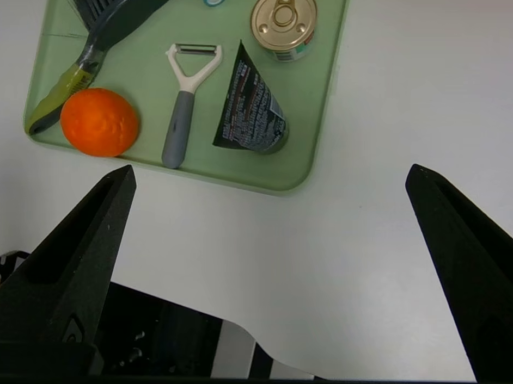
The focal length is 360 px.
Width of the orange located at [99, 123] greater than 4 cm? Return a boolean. true
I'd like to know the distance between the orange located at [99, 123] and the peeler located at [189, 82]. roughly 10.8 cm
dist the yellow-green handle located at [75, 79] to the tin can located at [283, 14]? roughly 25.0 cm
